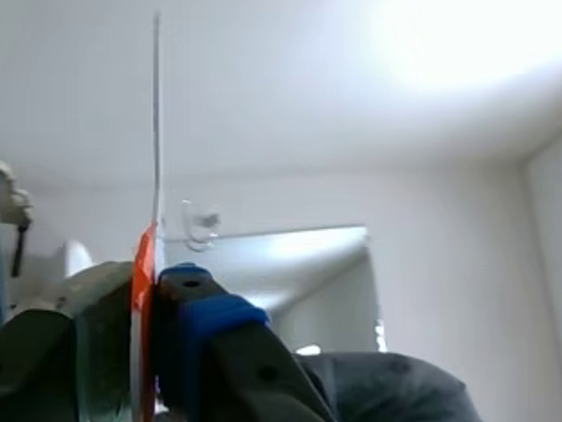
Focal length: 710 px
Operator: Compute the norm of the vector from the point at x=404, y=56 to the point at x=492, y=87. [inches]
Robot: Just about 16.5 inches.
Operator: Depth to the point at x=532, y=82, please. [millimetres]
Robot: 2305 millimetres, roughly.
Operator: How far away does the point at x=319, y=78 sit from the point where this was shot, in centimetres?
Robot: The camera is 210.1 centimetres from the point at x=319, y=78.
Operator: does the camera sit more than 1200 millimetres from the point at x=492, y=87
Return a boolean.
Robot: true
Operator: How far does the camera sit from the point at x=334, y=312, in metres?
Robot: 3.139 metres, roughly.
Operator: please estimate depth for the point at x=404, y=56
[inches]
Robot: Looks like 80.3 inches.
